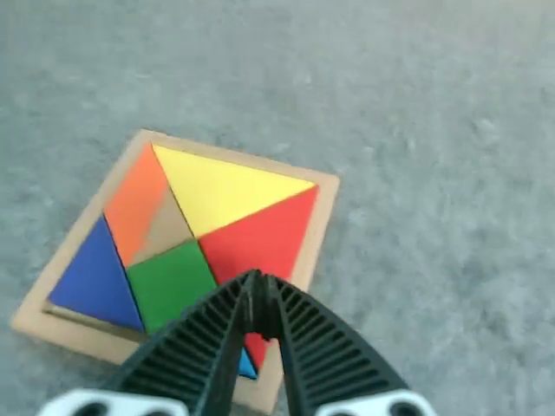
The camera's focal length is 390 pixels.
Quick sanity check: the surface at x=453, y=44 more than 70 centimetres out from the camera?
no

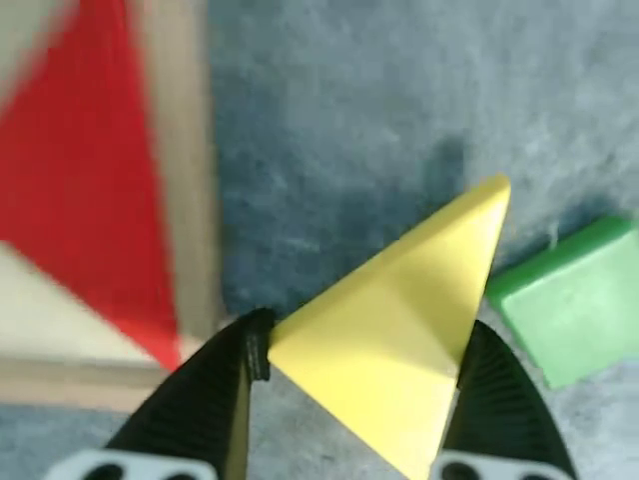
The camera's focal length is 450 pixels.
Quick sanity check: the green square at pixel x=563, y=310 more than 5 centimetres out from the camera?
yes

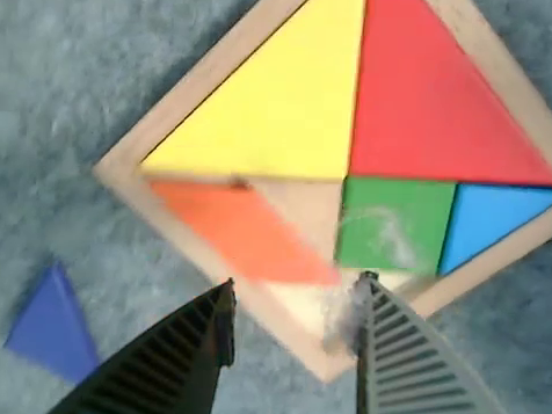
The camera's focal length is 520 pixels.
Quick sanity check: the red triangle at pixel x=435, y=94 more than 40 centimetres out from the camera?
no

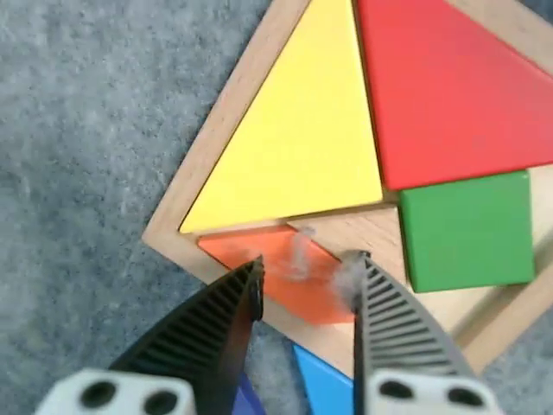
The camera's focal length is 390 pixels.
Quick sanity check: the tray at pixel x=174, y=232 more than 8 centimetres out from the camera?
yes

